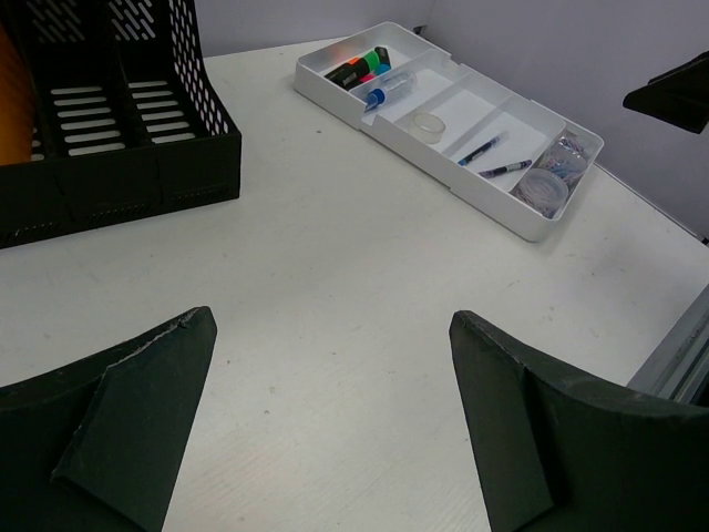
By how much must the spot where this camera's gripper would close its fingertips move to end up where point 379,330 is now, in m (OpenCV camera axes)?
(0.038, 0.043, 0.280)

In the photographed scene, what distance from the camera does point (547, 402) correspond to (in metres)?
0.077

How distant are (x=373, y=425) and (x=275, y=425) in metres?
0.084

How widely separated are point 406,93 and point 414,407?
1.694 feet

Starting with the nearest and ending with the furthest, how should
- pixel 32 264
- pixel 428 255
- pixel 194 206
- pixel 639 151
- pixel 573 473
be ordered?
1. pixel 573 473
2. pixel 32 264
3. pixel 194 206
4. pixel 428 255
5. pixel 639 151

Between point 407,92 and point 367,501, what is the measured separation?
23.74 inches

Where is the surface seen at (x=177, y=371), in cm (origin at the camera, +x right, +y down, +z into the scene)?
(-4.7, 2.8, 12.0)

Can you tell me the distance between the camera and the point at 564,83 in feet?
2.478

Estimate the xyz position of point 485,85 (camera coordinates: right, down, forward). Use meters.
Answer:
(0.239, -0.315, 0.739)

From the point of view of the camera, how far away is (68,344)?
14.06 inches

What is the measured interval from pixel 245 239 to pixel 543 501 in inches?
16.37

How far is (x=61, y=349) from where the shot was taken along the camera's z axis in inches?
13.89

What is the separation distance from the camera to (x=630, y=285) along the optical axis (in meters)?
0.548

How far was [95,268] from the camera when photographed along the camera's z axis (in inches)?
15.90

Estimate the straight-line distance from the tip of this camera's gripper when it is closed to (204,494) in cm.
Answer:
24.1

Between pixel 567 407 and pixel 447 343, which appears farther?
pixel 447 343

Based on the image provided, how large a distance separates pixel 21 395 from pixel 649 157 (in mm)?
858

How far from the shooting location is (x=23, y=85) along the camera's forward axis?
47.5cm

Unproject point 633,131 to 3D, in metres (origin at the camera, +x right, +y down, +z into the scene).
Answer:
(0.470, -0.227, 0.704)

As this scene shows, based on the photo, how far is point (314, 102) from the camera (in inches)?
25.25

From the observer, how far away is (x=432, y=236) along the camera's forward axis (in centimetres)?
52.5

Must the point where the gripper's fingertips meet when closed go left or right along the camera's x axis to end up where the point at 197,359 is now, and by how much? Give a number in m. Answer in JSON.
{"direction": "left", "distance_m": 0.041}

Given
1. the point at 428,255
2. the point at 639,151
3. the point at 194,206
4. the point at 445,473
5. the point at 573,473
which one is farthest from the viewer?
the point at 639,151

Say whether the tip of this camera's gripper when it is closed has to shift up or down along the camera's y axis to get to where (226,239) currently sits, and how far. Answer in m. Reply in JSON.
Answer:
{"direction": "up", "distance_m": 0.049}

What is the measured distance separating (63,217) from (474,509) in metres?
0.439

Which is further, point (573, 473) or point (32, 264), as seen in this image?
point (32, 264)

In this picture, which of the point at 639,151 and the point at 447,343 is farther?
the point at 639,151
